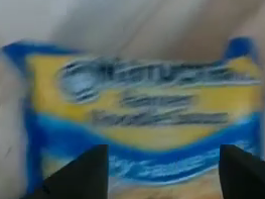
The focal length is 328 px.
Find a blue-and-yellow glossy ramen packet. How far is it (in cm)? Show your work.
Location: (141, 137)
Endpoints: (28, 142), (261, 137)
Apparent span = √((261 - 28)² + (142 - 137)²) = 233 px
Actual span ≈ 12.3 cm
Depth = focal length × actual span / apparent span = 328 × 12.3 / 233 = 17.3 cm
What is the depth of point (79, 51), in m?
0.199
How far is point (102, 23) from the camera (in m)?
0.197
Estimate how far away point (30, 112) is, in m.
0.164
